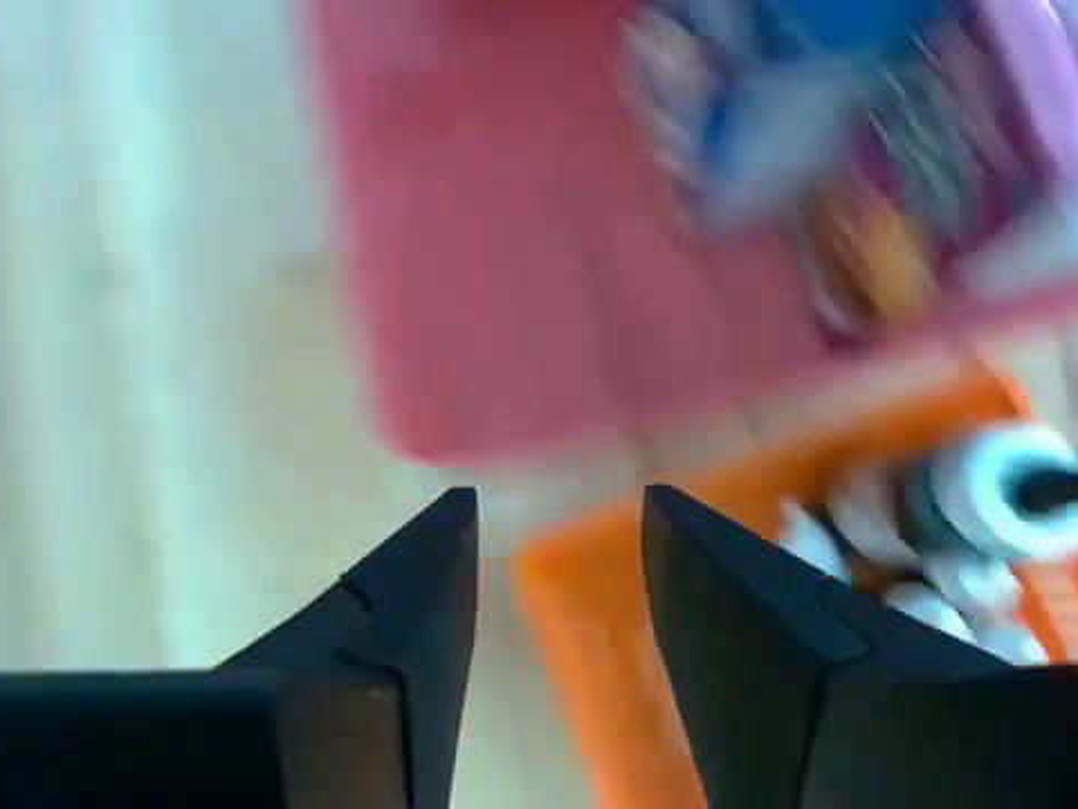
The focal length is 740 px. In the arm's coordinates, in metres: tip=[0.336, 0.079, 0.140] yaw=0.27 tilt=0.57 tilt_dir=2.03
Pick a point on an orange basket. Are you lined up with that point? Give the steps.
Orange basket: pixel (578, 571)
Where the gripper would land: (586, 534)
Gap right in the image: about -0.003 m
Gap up in the image: about -0.012 m
Image right, in the arm's axes = (cos(yaw), sin(yaw)) = (cos(0.27), sin(0.27)) = (0.964, 0.267)
Image up, in the arm's axes = (-sin(yaw), cos(yaw)) = (-0.267, 0.964)
Move = gap right * image right + gap up * image up = -0.003 * (0.964, 0.267) + (-0.012) * (-0.267, 0.964) = (0.000, -0.012) m
Goal = tip + move = (0.336, 0.079) + (0.000, -0.012) = (0.336, 0.067) m
Distance to move = sqrt(0.000^2 + (-0.012)^2) = 0.012 m
Lined up (within 0.02 m)? 0.012 < 0.02, so yes
